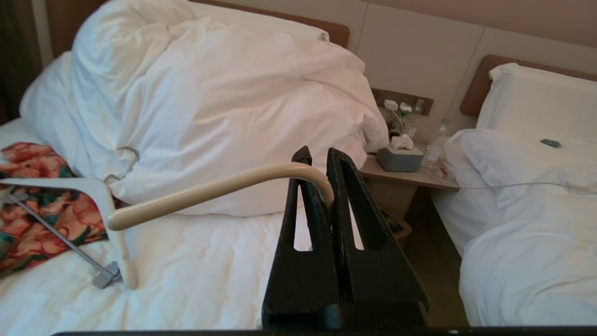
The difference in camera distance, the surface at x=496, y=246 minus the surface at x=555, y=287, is 0.161 m.
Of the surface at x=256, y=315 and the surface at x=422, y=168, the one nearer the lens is the surface at x=256, y=315.
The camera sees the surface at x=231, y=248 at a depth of 0.680 m.
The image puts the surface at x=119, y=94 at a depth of 0.697 m.
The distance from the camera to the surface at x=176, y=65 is 0.701 m.
